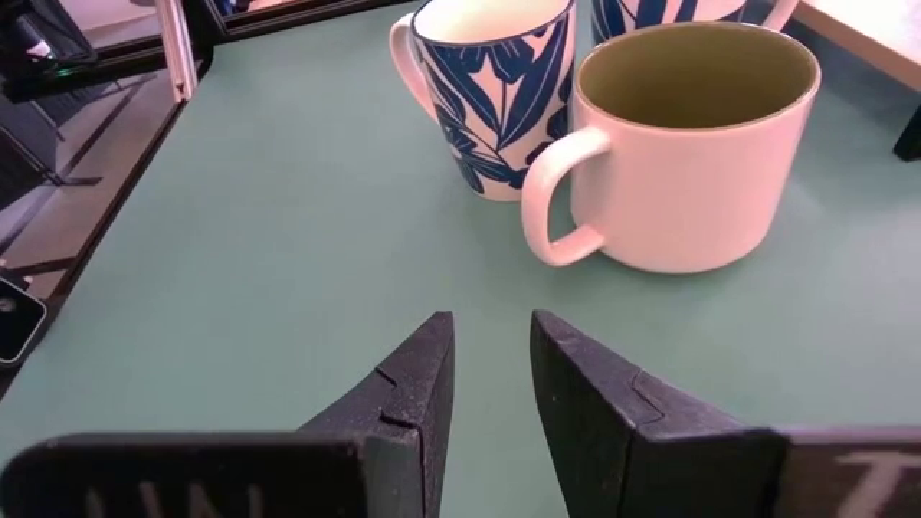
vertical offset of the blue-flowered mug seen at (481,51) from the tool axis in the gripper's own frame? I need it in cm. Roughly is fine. 7 cm up
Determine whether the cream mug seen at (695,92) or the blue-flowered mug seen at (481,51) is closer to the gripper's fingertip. the blue-flowered mug
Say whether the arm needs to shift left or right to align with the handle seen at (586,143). right
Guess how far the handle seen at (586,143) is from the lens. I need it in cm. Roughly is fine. 19 cm
